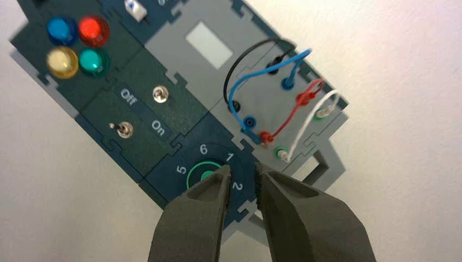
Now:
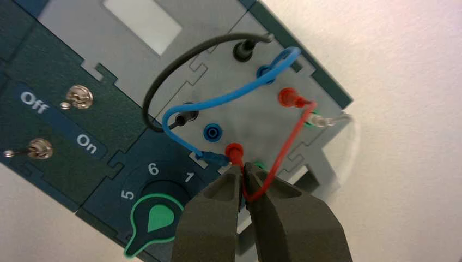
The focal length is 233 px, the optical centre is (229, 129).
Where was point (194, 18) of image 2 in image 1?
[241, 47]
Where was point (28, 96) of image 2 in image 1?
[126, 92]
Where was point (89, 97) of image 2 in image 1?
[166, 95]
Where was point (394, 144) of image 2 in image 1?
[390, 157]
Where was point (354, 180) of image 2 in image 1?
[359, 188]
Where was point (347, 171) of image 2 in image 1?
[352, 179]
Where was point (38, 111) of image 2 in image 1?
[130, 103]
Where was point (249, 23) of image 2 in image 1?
[276, 52]
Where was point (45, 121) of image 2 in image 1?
[133, 110]
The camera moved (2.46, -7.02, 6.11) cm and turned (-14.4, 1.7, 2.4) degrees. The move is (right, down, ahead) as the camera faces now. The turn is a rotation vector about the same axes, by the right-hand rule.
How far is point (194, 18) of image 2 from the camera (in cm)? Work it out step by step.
Same point in image 1: (241, 47)
Lens distortion: small
Without the rotation = (241, 47) rotated by (14.4, -1.7, -2.4) degrees = (230, -27)
Disparity in y = -27 - 18 = -45 px
Pixels from centre = -27 - 129 = -156 px
Depth = (focal length × move down - pixels from centre × move ahead) / disparity = (233 × (-7.02) - (-156) × 6.11) / (-45) = (-1635.66 - (-953.16)) / (-45) = -682.5 / (-45) = 15.2 cm
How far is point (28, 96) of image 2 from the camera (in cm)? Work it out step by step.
Same point in image 1: (126, 92)
Lens distortion: small
Without the rotation = (126, 92) rotated by (14.4, -1.7, -2.4) degrees = (107, 32)
Disparity in x = 107 - 28 = 79 px
Pixels from centre = 107 - 229 = -122 px
Depth = (focal length × move right - pixels from centre × move ahead) / disparity = (233 × 2.46 - (-122) × 6.11) / 79 = (573.18 - (-745.42)) / 79 = 1318.6 / 79 = 16.7 cm
